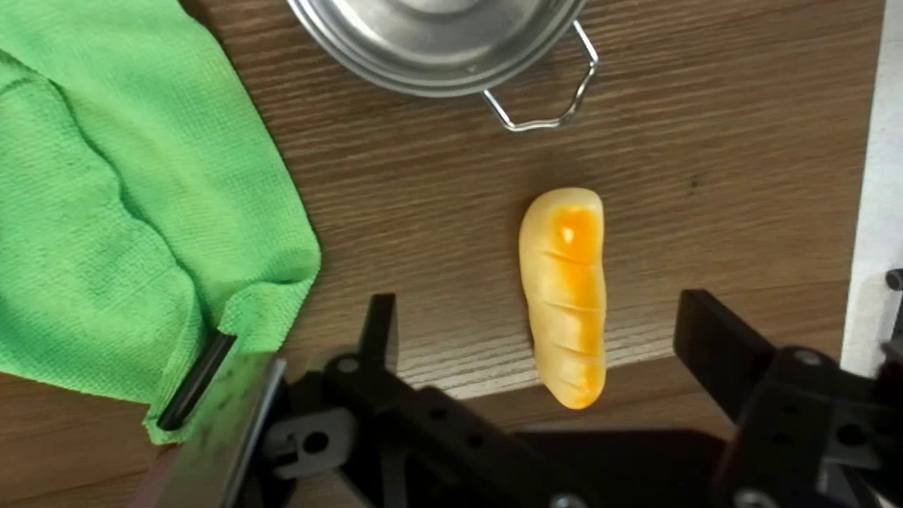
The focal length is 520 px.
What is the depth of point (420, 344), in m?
0.243
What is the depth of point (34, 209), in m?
0.199
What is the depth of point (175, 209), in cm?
20.7
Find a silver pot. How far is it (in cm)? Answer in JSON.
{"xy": [431, 48], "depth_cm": 18.8}
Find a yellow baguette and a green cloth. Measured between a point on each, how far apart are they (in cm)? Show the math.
Yellow baguette: at (562, 226), depth ≈ 20.2 cm
Green cloth: at (158, 242), depth ≈ 20.9 cm
Difference in the image plane ≈ 16.2 cm
Depth difference = 20.9 − 20.2 = 0.7 cm
Distance = √(difference in the image plane² + depth difference²) = √(16.2² + 0.7²) = 16.2 cm
